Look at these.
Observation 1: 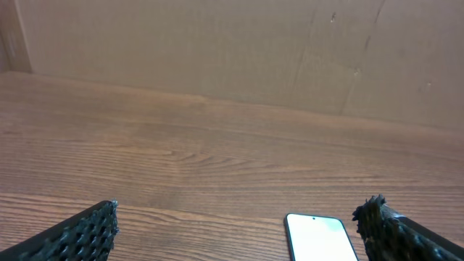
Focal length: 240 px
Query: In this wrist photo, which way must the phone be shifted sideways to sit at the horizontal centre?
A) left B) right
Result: A
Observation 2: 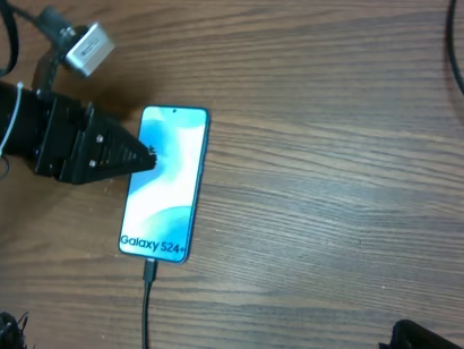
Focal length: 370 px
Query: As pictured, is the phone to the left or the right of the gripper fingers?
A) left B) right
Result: A
